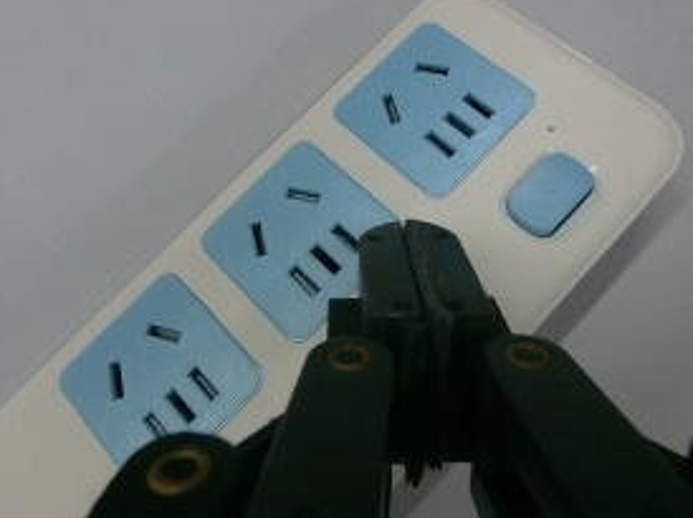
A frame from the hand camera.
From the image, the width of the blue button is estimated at 0.5 in.
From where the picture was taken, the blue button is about 4.6 in away.
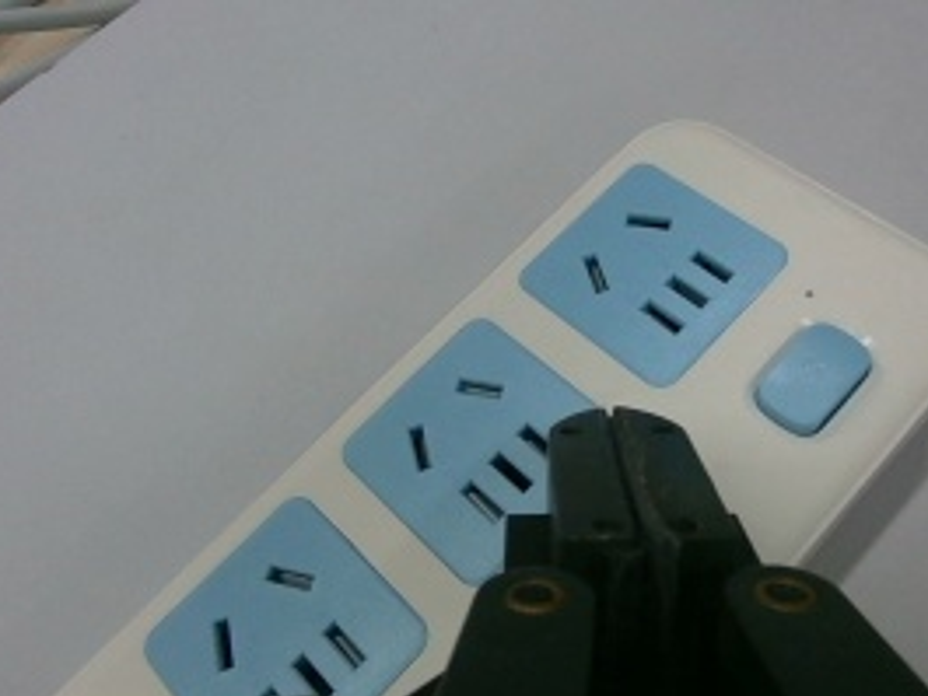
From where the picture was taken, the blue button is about 4.7 in away.
